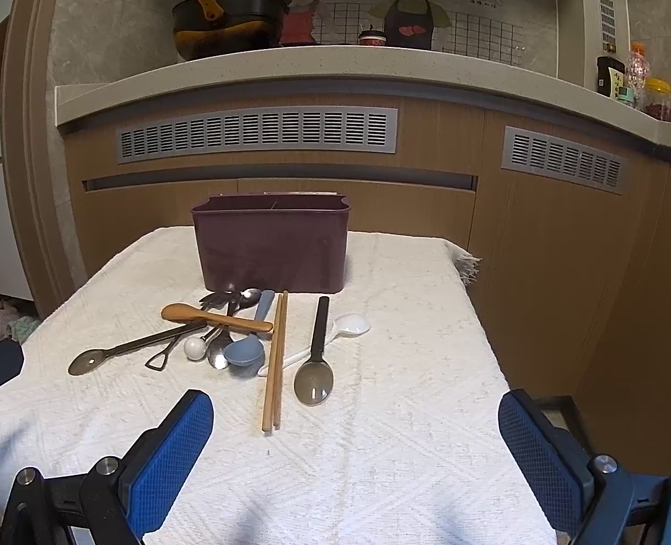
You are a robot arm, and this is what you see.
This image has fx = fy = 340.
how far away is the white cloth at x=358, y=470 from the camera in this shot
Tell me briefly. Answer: Estimated at 19.7 cm.
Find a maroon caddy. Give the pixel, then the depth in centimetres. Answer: x=272, y=249, 38.7 cm
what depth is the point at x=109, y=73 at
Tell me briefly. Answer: It's about 69.4 cm away.
